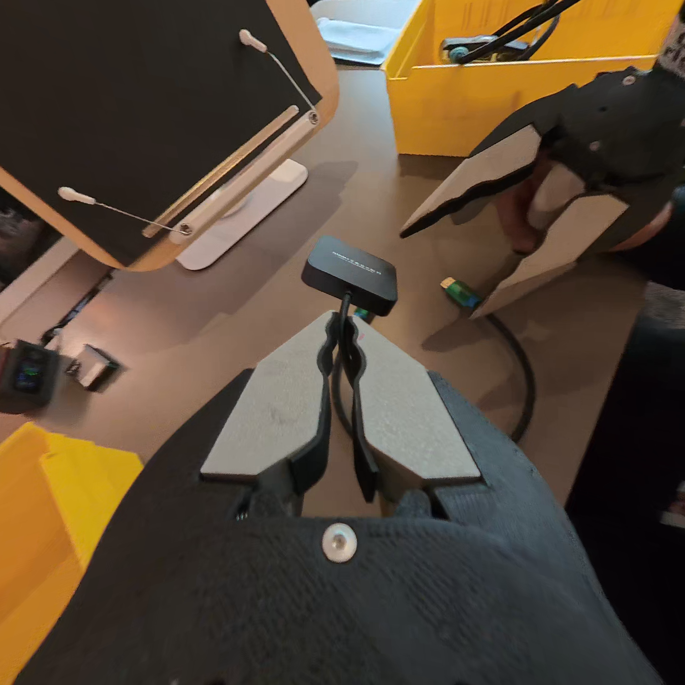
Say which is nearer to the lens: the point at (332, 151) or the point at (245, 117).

The point at (245, 117).

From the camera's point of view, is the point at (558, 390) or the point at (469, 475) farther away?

The point at (558, 390).

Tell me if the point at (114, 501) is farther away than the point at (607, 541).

Nope.

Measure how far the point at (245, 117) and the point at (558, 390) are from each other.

400 millimeters.

